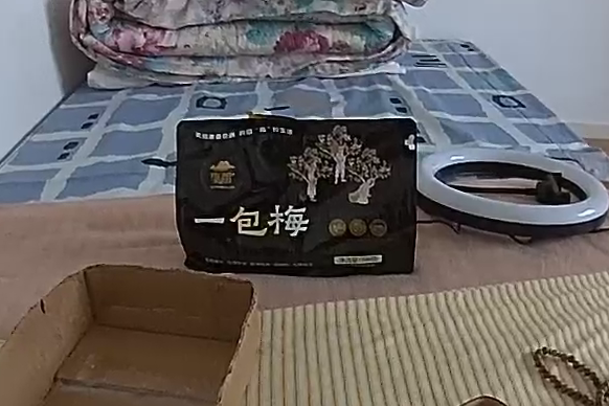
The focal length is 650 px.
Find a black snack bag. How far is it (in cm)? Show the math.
Pixel: (298, 210)
Edges: (175, 194), (415, 198)
Apparent size = √((415 - 175)² + (198 - 194)²) = 240 px
True size ≈ 23.3 cm
Distance from the camera = focal length × true size / apparent size = 650 × 23.3 / 240 = 63.1 cm
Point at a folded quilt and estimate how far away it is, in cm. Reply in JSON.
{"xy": [246, 4], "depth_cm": 125.2}
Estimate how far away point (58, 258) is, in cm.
66.0
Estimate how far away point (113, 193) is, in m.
0.82
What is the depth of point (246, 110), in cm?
115.0
